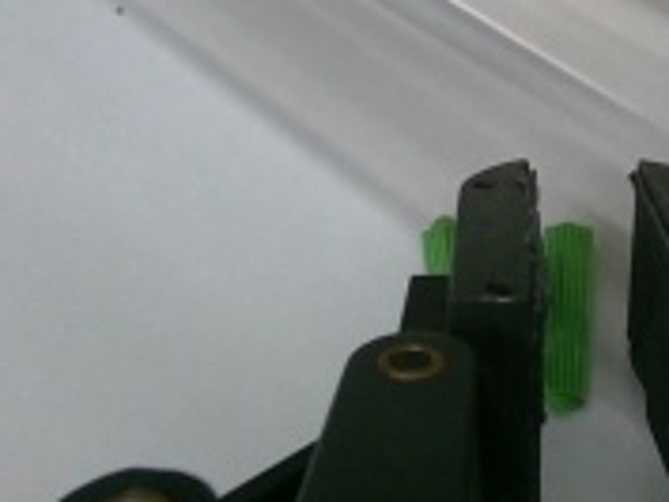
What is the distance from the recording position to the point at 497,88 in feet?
0.415

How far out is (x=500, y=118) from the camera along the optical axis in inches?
4.91

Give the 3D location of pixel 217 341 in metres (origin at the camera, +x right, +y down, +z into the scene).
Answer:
(-0.016, 0.013, 0.126)

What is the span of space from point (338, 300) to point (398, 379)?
2.19 inches

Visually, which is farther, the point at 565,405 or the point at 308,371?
the point at 308,371

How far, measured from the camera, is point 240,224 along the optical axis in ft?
0.432

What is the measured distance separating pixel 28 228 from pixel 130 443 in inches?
1.61

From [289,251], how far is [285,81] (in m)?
0.030

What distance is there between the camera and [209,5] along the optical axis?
14.9 centimetres

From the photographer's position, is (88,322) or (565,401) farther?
(88,322)

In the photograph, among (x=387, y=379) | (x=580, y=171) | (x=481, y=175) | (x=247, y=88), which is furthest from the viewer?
(x=247, y=88)

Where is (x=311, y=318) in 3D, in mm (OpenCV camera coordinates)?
(-3, 10, 123)

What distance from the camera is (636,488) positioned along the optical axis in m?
0.101

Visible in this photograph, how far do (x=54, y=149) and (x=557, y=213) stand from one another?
8.4 cm

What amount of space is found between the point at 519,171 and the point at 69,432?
0.076 metres

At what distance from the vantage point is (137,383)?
12.8cm

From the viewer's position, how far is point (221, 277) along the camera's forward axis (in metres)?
0.130

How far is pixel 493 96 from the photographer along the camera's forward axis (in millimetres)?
126

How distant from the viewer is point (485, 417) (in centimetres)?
7.3

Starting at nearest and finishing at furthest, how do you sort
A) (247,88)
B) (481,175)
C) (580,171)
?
(481,175)
(580,171)
(247,88)

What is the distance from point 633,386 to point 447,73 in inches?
2.37

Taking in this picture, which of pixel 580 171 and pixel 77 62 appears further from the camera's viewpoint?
pixel 77 62

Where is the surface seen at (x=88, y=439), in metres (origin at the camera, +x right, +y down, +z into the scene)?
(-0.033, 0.026, 0.127)
